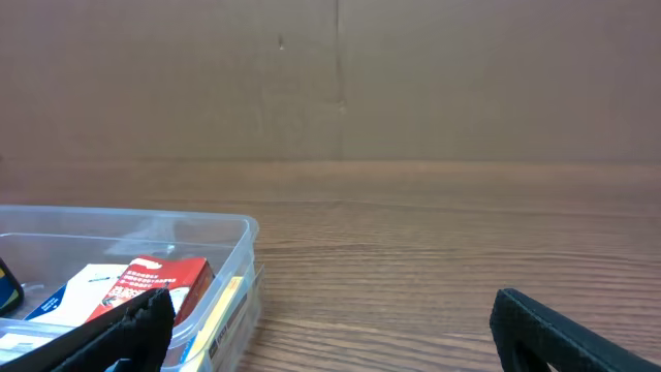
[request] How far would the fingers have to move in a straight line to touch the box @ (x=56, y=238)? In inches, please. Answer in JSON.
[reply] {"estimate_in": 15.3}
